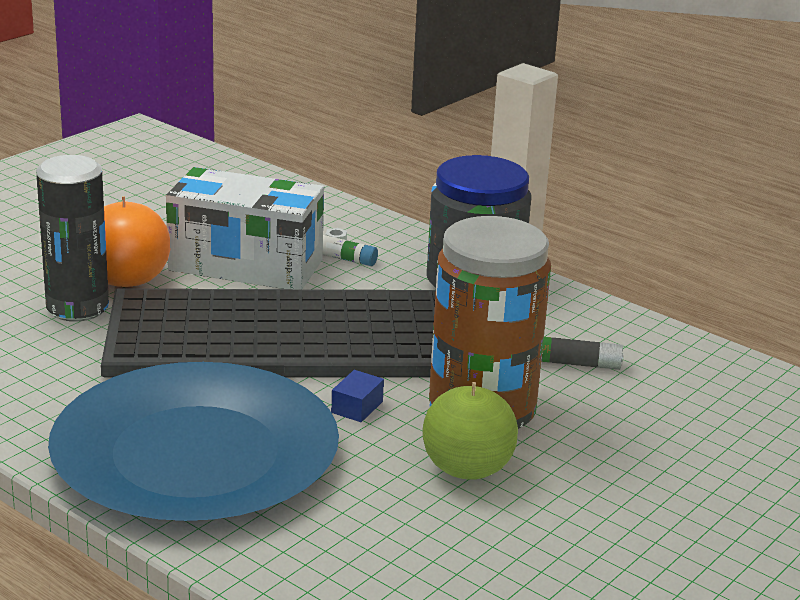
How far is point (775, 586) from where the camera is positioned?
101.2 centimetres

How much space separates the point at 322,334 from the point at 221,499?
23.3 cm

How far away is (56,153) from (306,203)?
39.4 cm

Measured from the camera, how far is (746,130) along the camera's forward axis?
385.7 centimetres

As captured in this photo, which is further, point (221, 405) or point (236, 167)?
point (236, 167)

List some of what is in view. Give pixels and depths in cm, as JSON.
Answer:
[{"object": "plate", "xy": [193, 441], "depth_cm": 112.6}, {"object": "jar", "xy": [491, 310], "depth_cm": 110.1}]

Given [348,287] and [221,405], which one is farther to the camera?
[348,287]

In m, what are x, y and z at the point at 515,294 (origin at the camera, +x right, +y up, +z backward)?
(0.084, 0.004, -1.097)

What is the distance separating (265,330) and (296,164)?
2306 mm

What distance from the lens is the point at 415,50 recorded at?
377.7cm

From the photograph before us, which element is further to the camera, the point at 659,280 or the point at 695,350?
the point at 659,280

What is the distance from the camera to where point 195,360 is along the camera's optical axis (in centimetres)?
121.1

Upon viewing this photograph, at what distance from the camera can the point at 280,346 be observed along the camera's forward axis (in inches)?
48.70

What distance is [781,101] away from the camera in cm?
405.9

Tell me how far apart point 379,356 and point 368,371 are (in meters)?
0.02

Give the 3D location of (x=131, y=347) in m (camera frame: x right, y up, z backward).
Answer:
(-0.216, -0.038, -1.219)

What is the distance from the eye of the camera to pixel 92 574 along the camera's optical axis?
85.70 inches

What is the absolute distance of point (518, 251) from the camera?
110.0cm
